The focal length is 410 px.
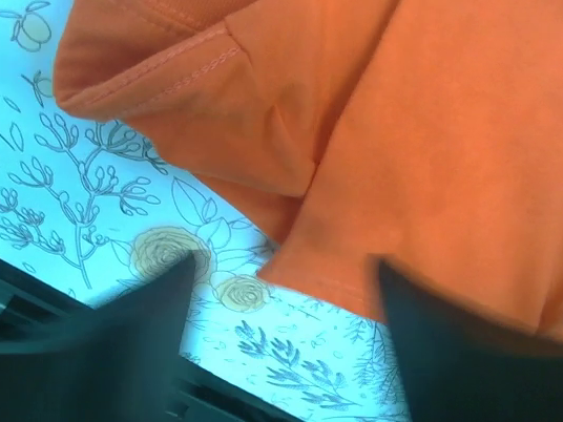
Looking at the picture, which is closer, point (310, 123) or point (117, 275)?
point (310, 123)

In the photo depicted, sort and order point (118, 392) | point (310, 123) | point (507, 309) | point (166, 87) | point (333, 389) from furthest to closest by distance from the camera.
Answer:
point (333, 389)
point (507, 309)
point (310, 123)
point (166, 87)
point (118, 392)

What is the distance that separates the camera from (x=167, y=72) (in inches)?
4.70

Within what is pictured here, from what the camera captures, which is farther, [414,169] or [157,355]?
[414,169]

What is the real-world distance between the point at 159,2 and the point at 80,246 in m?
0.118

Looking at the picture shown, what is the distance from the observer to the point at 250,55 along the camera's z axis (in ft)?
0.403

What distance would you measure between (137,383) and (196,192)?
101 millimetres

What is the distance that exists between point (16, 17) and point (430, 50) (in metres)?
0.139

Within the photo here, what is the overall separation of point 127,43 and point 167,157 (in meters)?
0.039

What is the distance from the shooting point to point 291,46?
4.99 inches

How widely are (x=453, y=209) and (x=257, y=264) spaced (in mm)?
92

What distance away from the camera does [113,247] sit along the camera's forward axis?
0.630 ft

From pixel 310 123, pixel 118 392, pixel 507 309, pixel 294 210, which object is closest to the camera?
pixel 118 392

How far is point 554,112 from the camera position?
0.501 feet

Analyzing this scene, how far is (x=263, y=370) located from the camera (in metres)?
0.246

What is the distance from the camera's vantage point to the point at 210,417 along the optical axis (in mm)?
278

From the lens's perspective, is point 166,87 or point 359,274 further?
point 359,274

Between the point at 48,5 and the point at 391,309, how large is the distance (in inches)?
5.74

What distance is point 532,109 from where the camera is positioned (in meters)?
0.152

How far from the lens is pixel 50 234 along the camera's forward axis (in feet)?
0.614

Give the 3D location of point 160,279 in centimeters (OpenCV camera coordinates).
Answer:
(-3.3, 1.9, 11.2)

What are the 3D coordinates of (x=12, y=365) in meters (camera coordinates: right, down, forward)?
(-0.032, 0.018, 0.049)

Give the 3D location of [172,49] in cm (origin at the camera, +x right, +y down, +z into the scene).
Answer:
(-3.1, -4.7, 11.9)
